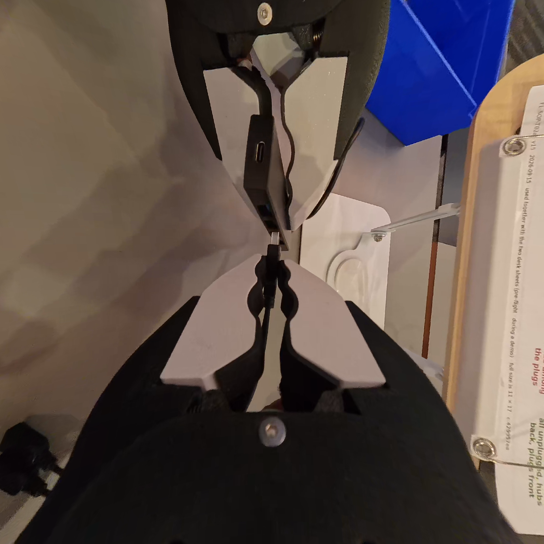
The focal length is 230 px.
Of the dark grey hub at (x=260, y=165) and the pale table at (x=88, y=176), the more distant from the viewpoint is the pale table.
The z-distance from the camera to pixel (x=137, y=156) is 201 mm.
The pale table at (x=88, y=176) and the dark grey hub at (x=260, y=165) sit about 174 mm from each other.
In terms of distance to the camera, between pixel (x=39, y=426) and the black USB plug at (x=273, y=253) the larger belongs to pixel (x=39, y=426).
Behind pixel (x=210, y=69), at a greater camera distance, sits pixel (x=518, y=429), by 39 mm.
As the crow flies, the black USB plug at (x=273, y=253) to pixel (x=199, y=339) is 75 mm.
